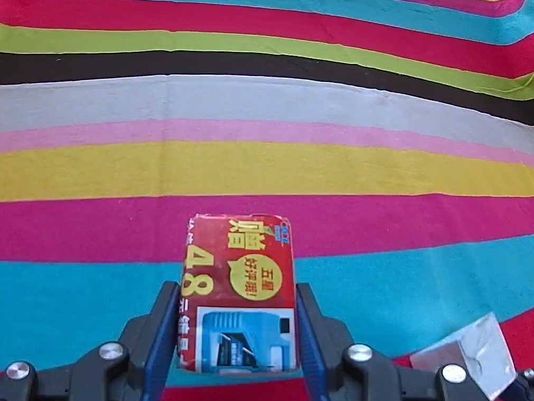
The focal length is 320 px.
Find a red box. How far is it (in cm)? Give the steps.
Pixel: (236, 301)
Opposite edges: (181, 294), (294, 293)
Span in pixels = sqrt((294 - 181)^2 + (294 - 293)^2) = 113 px
Real span ≈ 3.7 cm
Depth = focal length * real span / span in pixels = 320 * 3.7 / 113 = 10.5 cm
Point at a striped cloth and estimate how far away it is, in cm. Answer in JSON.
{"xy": [66, 84], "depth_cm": 23.7}
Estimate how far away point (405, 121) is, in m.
0.256
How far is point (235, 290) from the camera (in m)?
0.103
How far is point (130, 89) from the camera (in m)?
0.237
